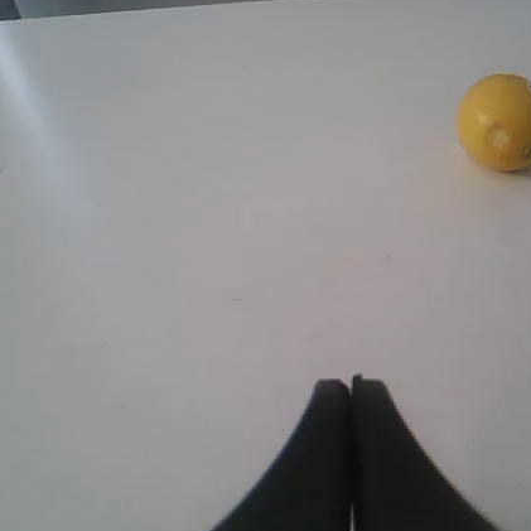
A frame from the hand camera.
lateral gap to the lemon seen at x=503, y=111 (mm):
right 93
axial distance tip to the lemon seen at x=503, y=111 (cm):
27.1
